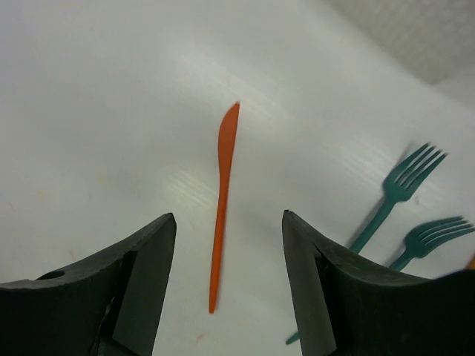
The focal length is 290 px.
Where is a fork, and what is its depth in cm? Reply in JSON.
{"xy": [429, 235], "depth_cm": 23.0}
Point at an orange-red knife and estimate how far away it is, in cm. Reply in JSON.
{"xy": [226, 139], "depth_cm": 24.8}
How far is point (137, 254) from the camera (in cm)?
9.2
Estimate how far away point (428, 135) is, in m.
0.222
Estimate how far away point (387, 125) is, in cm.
22.6
